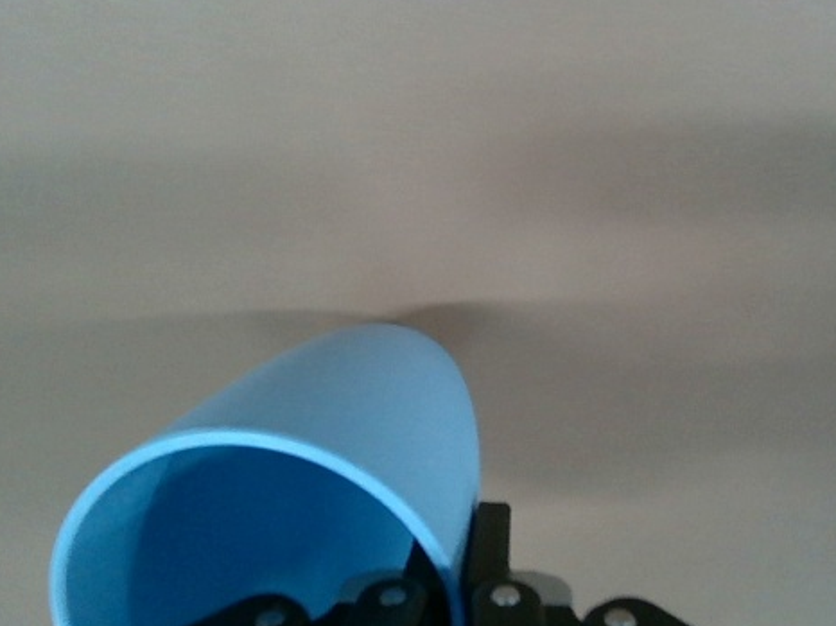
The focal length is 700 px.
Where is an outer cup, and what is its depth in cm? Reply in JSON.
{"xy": [298, 483], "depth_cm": 21.4}
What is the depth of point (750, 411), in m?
0.258
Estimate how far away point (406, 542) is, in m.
0.191
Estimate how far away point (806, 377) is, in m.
0.253
